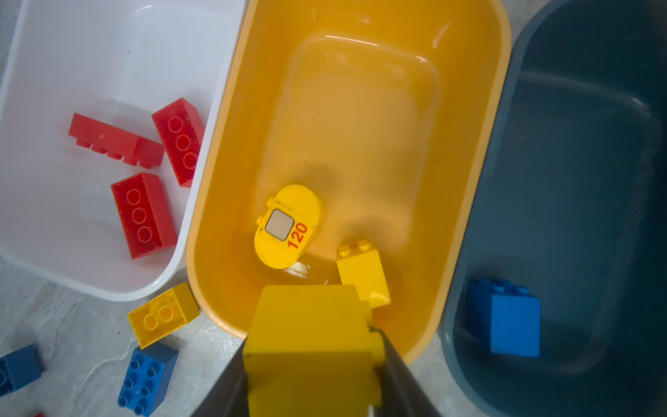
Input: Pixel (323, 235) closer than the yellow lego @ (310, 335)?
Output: No
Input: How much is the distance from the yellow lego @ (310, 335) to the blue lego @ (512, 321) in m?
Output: 0.169 m
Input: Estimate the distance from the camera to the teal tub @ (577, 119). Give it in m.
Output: 0.189 m
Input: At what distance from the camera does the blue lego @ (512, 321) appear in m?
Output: 0.164 m
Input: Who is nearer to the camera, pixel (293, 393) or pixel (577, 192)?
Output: Pixel (293, 393)
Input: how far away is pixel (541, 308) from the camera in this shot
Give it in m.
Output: 0.190 m
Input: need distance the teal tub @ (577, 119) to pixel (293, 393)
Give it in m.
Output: 0.275 m
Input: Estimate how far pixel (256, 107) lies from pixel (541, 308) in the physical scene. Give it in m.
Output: 0.274 m
